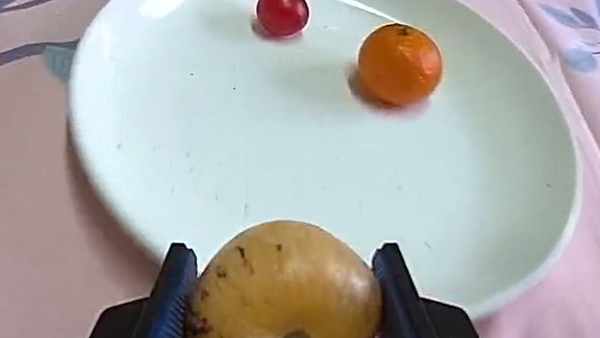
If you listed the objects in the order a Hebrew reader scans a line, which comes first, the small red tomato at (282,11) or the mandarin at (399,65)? The mandarin.
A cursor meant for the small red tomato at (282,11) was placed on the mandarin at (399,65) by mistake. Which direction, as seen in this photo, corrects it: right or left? Left.
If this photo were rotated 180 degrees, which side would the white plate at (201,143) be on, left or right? Right.
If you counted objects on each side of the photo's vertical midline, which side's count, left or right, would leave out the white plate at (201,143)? Right.
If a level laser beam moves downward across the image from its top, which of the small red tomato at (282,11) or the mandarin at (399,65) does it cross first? The small red tomato.
